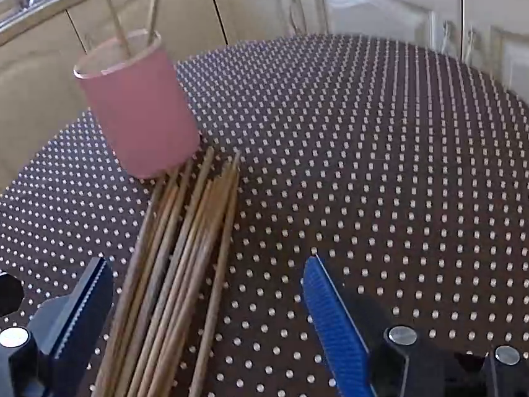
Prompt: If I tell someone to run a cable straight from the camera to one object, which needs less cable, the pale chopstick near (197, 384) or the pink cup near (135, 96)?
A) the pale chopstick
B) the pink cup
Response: A)

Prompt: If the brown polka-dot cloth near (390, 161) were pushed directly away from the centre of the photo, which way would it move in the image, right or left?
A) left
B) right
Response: B)

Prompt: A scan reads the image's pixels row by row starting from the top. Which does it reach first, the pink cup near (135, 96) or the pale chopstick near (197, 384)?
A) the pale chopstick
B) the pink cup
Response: B)

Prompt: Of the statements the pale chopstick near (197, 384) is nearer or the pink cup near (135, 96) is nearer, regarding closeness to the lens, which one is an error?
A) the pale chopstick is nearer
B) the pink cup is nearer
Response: B)

